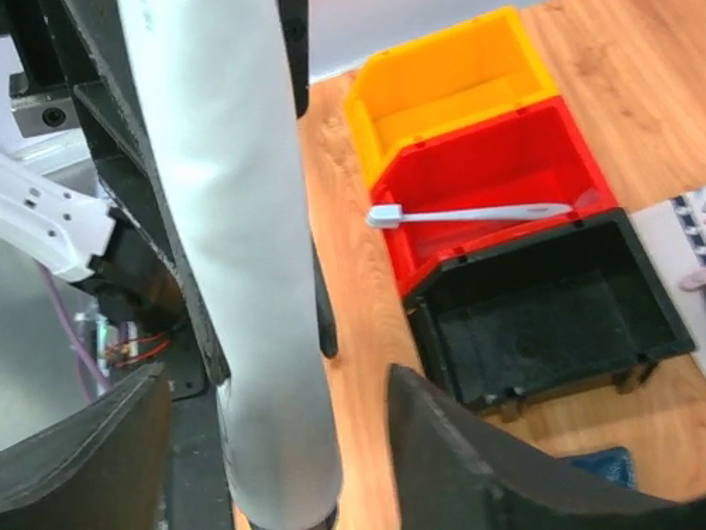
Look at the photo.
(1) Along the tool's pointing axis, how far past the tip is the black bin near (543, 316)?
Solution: 24.1cm
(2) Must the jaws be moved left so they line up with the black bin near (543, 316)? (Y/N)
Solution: N
